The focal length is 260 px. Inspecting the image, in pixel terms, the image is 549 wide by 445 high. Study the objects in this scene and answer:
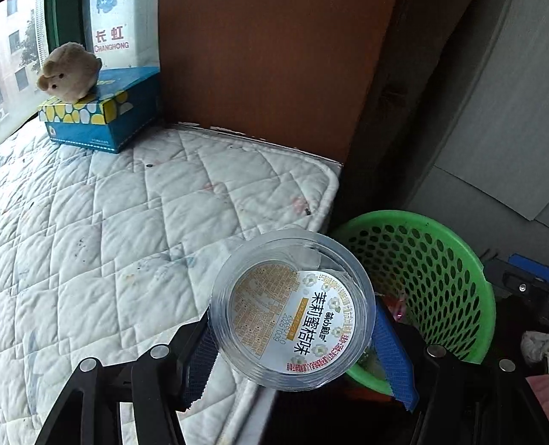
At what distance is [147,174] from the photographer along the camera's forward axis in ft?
1.018

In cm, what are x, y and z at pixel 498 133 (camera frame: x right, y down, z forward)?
(46.5, -19.8, 38.0)

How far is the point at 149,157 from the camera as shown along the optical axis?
1.090ft

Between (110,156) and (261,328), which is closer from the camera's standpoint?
(261,328)

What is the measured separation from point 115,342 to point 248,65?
1.103ft

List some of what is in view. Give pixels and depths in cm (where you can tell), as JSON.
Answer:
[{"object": "blue tissue box", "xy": [104, 114], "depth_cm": 27.5}, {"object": "green trash basket", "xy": [445, 251], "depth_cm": 35.3}, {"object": "plush toy", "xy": [70, 69]}, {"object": "clear plastic cup", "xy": [292, 310]}, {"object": "quilted white mattress", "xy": [104, 221], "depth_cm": 26.1}, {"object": "brown headboard", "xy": [275, 42], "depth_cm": 25.6}]

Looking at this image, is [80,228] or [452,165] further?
[452,165]

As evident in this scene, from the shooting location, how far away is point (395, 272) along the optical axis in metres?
0.448

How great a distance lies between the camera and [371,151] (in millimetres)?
666

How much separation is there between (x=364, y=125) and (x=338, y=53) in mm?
107

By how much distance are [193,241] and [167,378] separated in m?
0.195

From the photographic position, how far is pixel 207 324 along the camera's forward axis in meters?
0.096

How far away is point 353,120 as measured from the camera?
0.982 ft

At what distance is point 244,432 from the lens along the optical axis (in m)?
0.153

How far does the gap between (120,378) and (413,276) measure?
1.561ft

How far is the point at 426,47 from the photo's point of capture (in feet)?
1.312

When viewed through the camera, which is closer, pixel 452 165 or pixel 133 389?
pixel 133 389

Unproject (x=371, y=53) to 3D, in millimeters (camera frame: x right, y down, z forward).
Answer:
(101, -187, 229)
